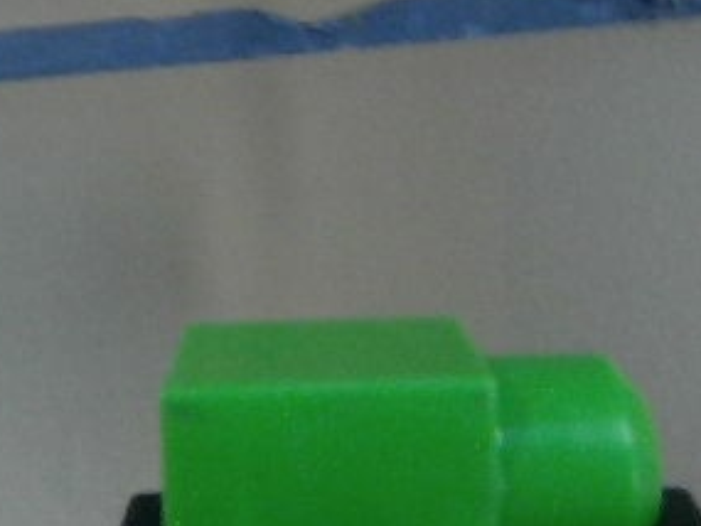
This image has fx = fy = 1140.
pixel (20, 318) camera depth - 23.6 cm.
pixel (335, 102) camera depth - 22.9 cm.
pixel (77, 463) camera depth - 24.3 cm.
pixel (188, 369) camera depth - 14.2 cm.
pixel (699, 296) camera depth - 24.0 cm.
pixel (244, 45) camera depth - 22.6 cm.
